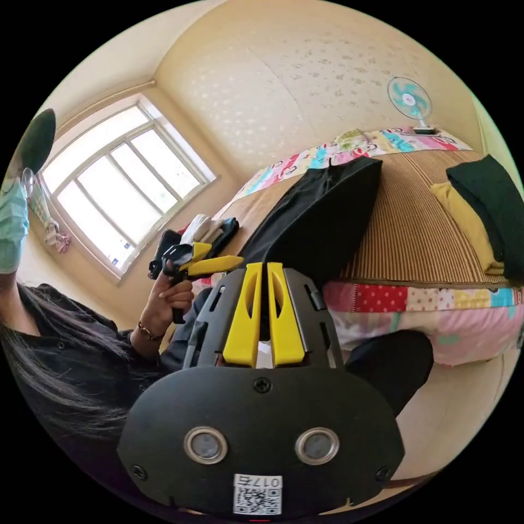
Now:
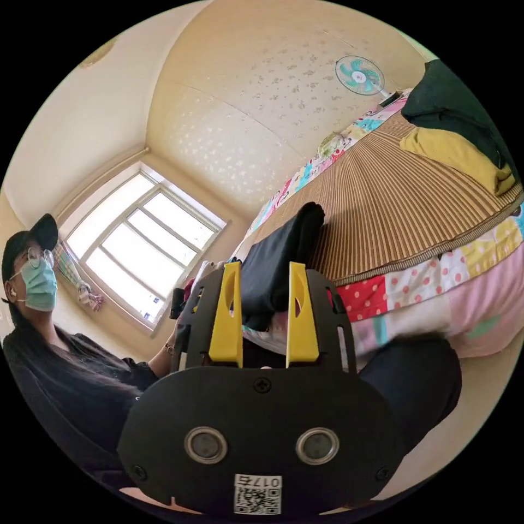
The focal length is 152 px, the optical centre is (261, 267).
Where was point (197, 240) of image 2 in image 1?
[180, 188]
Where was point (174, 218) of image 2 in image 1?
[162, 160]
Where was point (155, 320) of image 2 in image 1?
[123, 267]
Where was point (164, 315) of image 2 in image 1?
[133, 263]
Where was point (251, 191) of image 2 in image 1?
[252, 152]
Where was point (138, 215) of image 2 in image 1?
[123, 149]
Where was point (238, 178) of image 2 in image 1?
[242, 135]
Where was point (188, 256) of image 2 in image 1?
[168, 203]
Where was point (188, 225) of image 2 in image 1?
[174, 170]
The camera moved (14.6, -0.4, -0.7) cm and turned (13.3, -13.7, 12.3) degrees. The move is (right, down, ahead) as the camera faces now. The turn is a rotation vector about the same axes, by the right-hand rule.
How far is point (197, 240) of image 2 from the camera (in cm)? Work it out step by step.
Same point in image 1: (180, 188)
Lens distortion: too large to triangulate
Estimated depth ≈ 174.1 cm
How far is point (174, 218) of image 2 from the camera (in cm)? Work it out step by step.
Same point in image 1: (162, 160)
Lens distortion: too large to triangulate
Estimated depth ≈ 166.1 cm
